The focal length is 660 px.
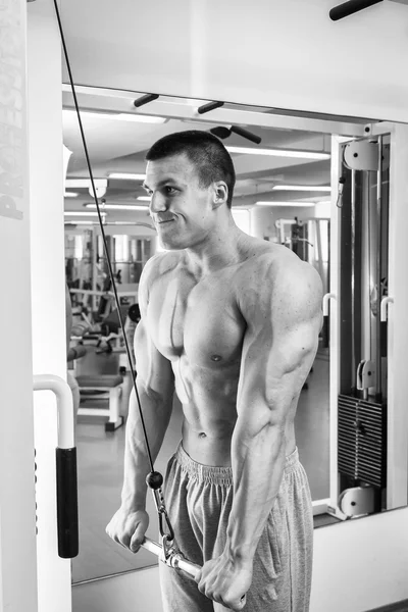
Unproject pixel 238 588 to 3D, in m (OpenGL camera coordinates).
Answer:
(0.08, -0.65, -1.51)

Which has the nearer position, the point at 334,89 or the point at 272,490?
the point at 272,490

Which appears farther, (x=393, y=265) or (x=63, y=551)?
(x=393, y=265)

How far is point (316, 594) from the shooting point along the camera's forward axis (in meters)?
2.56

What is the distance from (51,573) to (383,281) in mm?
1642

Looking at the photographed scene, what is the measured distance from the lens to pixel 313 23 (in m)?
2.37

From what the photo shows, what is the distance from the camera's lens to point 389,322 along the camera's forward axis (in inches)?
106

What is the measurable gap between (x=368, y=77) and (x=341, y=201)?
486mm

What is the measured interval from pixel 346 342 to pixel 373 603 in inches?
43.4

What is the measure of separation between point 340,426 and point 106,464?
3.33ft

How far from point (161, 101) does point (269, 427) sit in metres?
1.15

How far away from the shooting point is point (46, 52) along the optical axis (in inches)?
72.8

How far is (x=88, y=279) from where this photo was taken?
2035 mm

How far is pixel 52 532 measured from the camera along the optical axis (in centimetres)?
194

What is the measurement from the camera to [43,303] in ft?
6.21

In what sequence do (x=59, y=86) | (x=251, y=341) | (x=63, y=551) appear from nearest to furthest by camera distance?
(x=63, y=551), (x=251, y=341), (x=59, y=86)

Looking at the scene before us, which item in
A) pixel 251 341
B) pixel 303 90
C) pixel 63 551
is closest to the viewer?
pixel 63 551

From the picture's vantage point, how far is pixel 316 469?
257 centimetres

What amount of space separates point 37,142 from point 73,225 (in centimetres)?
26

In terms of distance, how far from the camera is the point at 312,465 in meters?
2.55

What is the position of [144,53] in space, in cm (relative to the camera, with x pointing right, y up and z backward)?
(-19, 80, -209)

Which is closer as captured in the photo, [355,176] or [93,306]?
[93,306]

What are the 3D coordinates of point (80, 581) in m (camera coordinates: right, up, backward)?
(-0.40, -0.89, -2.13)
